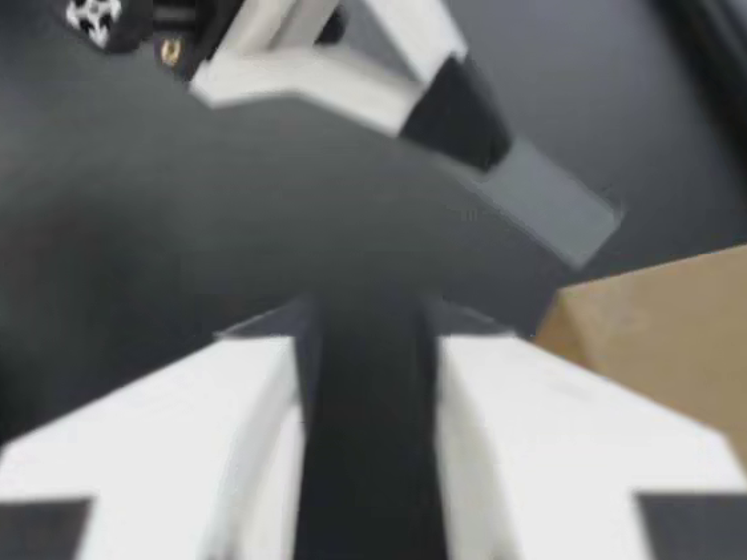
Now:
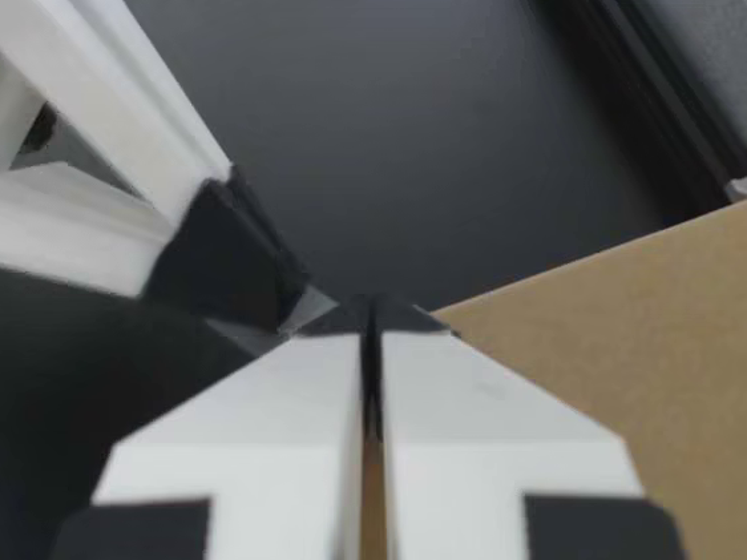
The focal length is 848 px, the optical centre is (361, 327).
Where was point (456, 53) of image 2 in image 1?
[646, 115]
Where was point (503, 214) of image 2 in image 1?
[675, 231]
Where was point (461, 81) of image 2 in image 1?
[649, 135]
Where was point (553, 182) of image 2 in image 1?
[714, 211]
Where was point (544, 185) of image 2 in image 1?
[707, 213]
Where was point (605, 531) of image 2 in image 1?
on the gripper
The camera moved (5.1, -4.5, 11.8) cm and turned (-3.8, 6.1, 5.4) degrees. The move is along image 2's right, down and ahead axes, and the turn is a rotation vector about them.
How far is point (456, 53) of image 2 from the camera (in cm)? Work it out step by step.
In image 1: (646, 115)
Lens distortion: small
Corrected for the turn = (646, 115) rotated by (3.8, -6.1, -5.4) degrees = (530, 39)
Shift in x = 530 − 456 = 74 px
Pixels from centre = 530 − 361 = 169 px
Depth = (focal length × move right − pixels from centre × move ahead) / shift = (848 × 5.1 − 169 × 11.8) / 74 = (4324.8 − 1994.2) / 74 = 2330.6 / 74 = 31.5 cm
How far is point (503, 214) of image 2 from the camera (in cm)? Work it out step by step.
In image 1: (675, 231)
Lens distortion: small
Corrected for the turn = (675, 231) rotated by (3.8, -6.1, -5.4) degrees = (566, 153)
Shift in x = 566 − 503 = 63 px
Pixels from centre = 566 − 361 = 205 px
Depth = (focal length × move right − pixels from centre × move ahead) / shift = (848 × 5.1 − 205 × 11.8) / 63 = (4324.8 − 2419) / 63 = 1905.8 / 63 = 30.3 cm
